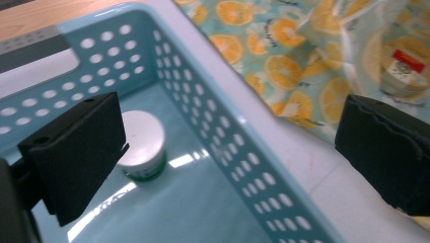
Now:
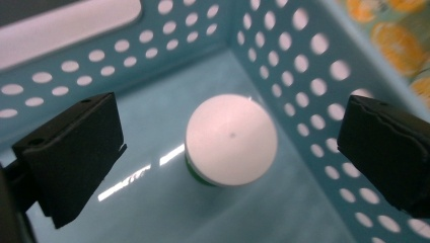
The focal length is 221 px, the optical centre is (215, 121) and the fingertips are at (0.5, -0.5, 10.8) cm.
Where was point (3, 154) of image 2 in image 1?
out of view
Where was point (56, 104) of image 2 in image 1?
[20, 132]
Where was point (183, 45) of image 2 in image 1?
[118, 82]
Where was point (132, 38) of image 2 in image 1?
[75, 81]
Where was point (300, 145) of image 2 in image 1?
[205, 145]
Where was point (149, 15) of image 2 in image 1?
[85, 65]
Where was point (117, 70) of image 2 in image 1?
[67, 103]
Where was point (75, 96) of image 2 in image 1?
[36, 124]
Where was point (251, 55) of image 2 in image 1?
[167, 85]
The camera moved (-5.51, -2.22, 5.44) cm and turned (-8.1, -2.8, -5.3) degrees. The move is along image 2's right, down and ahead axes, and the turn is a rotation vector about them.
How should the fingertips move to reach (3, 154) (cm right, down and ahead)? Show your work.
Match in image 1: out of view, so can't triangulate
Estimated depth ≈ 13.8 cm
Right of the camera = (x − centre x) × depth ÷ focal length = (3 − 215) × 13.8 ÷ 221 = -13.2 cm
Down from the camera = (y − centre y) × depth ÷ focal length = (154 − 121) × 13.8 ÷ 221 = 2.1 cm
From the fingertips = (right, down, depth) − fingertips = (-13.2, 2.1, 13.8) − (0.5, -0.5, 10.8) = (-13.7, 2.6, 3.0) cm
Between the fingers? no
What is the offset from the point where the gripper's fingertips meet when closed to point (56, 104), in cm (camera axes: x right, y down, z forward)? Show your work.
Match in image 1: (20, 132)
Lens distortion: small
Corrected for the turn = (20, 132) rotated by (8.1, 2.8, 5.3) degrees = (38, 84)
Disparity in y = 84 − 104 = -20 px
Pixels from centre = 84 − 121 = -37 px
Depth = (focal length × move down − pixels from centre × move ahead) ÷ disparity = (221 × (-2.22) − (-37) × 5.44) ÷ (-20) = (-490.62 − (-201.28)) ÷ (-20) = -289.34 ÷ (-20) = 14.5 cm
Right of the camera = (x − centre x) × depth ÷ focal length = (56 − 215) × 14.5 ÷ 221 = -10.4 cm
Down from the camera = (y − centre y) × depth ÷ focal length = (104 − 121) × 14.5 ÷ 221 = -1.1 cm
From the fingertips = (right, down, depth) − fingertips = (-10.4, -1.1, 14.5) − (0.5, -0.5, 10.8) = (-10.9, -0.6, 3.7) cm
Between the fingers? no
